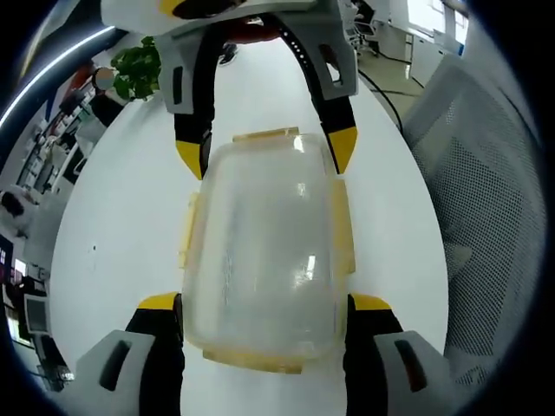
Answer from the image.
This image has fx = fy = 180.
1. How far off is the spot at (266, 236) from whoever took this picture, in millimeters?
~153 mm
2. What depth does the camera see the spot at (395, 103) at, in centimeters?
~134 cm
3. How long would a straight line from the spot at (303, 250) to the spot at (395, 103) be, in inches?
~81 in
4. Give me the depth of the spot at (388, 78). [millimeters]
~1572 mm
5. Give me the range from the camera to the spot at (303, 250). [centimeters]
~14 cm
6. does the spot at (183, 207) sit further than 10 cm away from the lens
yes
